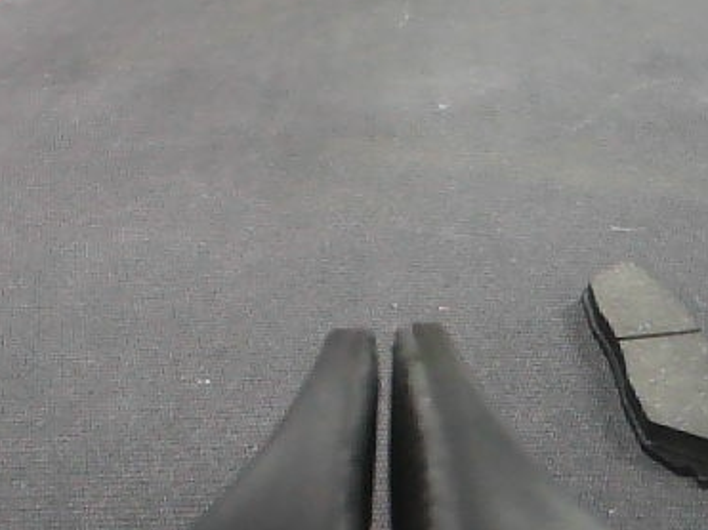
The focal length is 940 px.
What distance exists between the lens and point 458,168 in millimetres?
496

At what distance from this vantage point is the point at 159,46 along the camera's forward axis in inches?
26.66

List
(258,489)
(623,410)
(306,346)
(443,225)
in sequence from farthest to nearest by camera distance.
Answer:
(443,225) > (306,346) > (623,410) > (258,489)

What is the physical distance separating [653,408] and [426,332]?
8.86 inches

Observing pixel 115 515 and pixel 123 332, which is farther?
pixel 123 332

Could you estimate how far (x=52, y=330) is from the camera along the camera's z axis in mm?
401

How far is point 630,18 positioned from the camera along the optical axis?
675 millimetres

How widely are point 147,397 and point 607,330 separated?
0.176m

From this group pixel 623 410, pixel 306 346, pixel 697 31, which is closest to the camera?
pixel 623 410

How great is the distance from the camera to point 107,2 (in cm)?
76.9

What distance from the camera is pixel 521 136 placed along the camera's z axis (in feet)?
1.719

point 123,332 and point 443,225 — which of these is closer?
point 123,332

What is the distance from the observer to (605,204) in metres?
0.457

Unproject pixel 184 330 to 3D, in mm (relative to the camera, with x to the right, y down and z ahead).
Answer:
(-70, 27, 395)

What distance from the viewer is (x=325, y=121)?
0.553m

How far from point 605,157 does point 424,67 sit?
16.7 cm

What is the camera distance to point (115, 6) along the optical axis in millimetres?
763

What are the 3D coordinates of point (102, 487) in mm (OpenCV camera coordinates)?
(-84, 73, 328)

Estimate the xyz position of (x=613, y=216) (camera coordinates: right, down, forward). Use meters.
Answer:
(0.125, -0.023, 0.448)

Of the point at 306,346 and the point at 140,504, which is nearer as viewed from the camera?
the point at 140,504

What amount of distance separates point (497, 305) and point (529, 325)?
0.017 m

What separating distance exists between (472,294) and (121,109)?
28.9 cm
